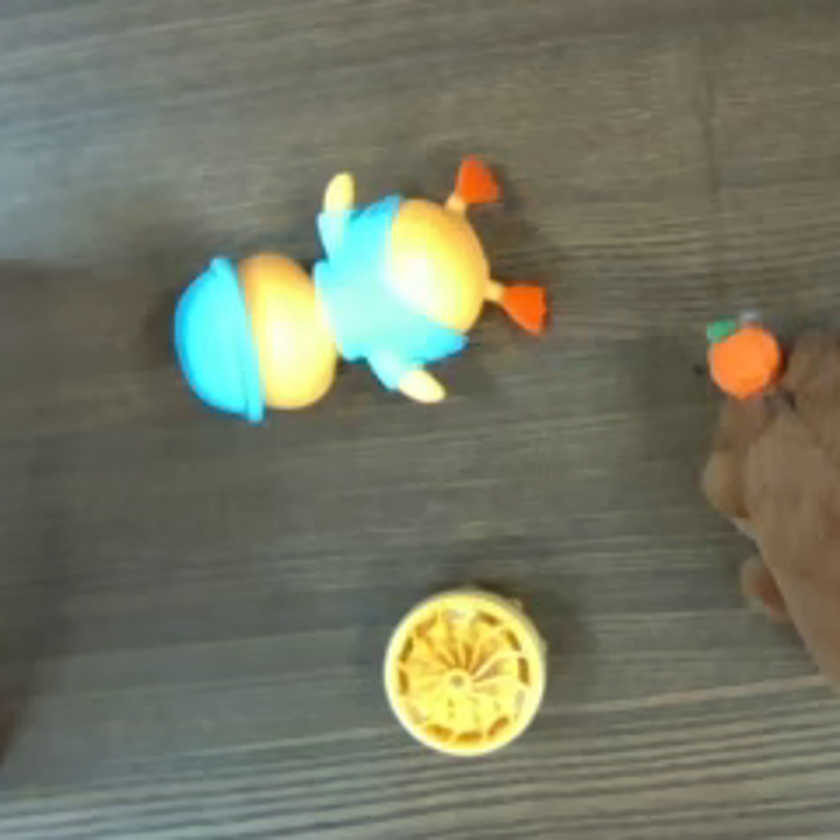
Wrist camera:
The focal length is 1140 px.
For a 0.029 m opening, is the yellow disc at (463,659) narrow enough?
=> no
